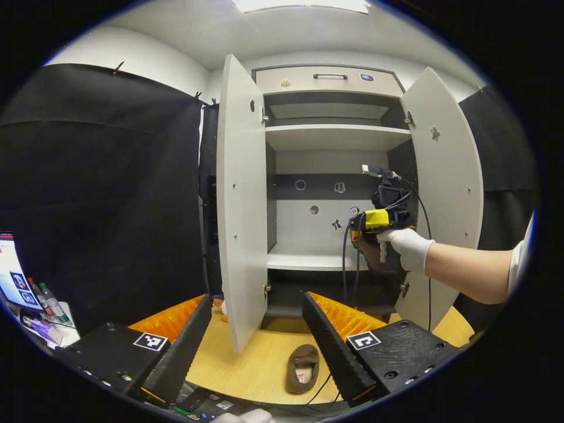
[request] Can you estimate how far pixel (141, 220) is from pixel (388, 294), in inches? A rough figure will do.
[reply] Somewhere around 41 inches.
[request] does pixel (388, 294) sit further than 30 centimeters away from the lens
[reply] Yep
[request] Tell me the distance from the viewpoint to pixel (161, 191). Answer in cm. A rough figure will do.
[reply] Pixel (161, 191) sits about 75 centimeters away.
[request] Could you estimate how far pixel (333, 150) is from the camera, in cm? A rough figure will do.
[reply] 71 centimeters or so.
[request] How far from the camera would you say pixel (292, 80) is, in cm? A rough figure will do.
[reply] Estimated at 51 centimeters.
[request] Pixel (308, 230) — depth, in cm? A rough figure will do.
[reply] The depth is 74 centimeters.
